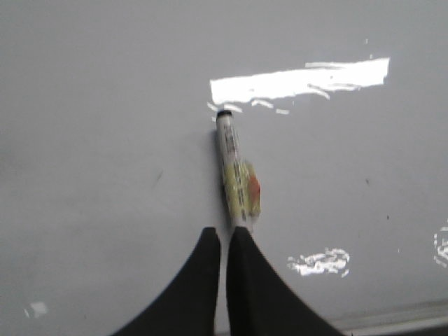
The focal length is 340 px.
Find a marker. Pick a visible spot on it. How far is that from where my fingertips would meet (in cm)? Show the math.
Where the fingertips would meet: pixel (223, 252), depth ≈ 11.6 cm
Marker: pixel (241, 185), depth ≈ 27.5 cm
Ahead = object depth - fingertip depth = 27.5 - 11.6 = 15.9 cm
Right of the fingertips ≈ 1.4 cm
Down from the fingertips ≈ -0.8 cm
Straight-line distance = √(ahead² + right² + down²) = √(15.9² + 1.4² + (-0.8)²) = 16.0 cm
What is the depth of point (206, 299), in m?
0.07
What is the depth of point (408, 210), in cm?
29.8
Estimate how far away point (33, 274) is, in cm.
27.2
